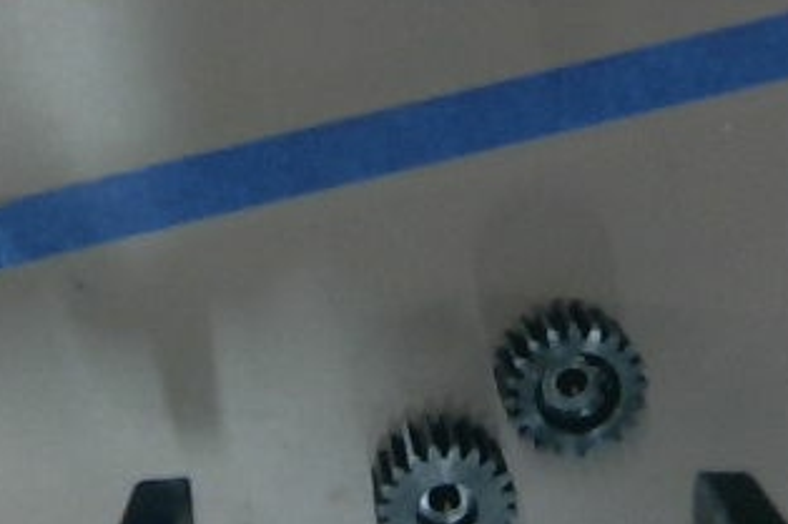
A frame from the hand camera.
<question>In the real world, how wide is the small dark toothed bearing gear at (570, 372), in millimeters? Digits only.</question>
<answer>22</answer>
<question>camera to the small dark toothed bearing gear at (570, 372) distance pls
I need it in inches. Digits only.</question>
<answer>7.0</answer>
